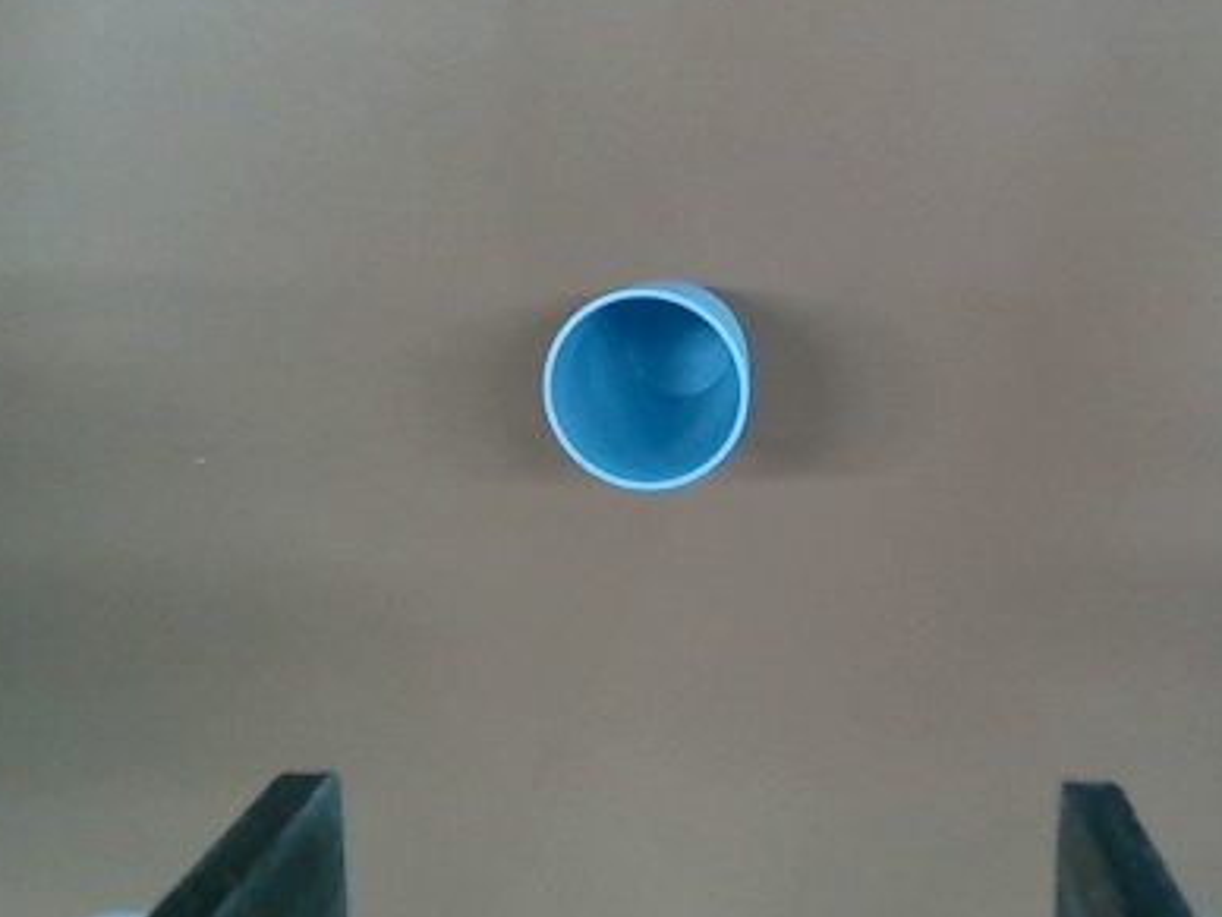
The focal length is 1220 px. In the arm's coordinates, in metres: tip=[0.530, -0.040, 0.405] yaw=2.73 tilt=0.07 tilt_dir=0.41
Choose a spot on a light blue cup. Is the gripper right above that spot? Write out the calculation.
Light blue cup: pixel (647, 370)
Where the gripper would land: (799, 350)
Offset right in the picture ~ -0.071 m
Offset up in the picture ~ -0.008 m
Picture right, in the arm's axes = (cos(yaw), sin(yaw)) = (cos(2.73), sin(2.73)) = (-0.916, 0.400)
Picture up, in the arm's axes = (-sin(yaw), cos(yaw)) = (-0.400, -0.916)
Move = offset right * picture right + offset up * picture up = -0.071 * (-0.916, 0.400) + (-0.008) * (-0.400, -0.916) = (0.068, -0.021) m
Target = tip + move = (0.530, -0.040) + (0.068, -0.021) = (0.598, -0.061) m
Distance to move = sqrt(0.068**2 + (-0.021)**2) = 0.071 m
Lined up (within 0.02 m)? 0.071 >= 0.02, so no
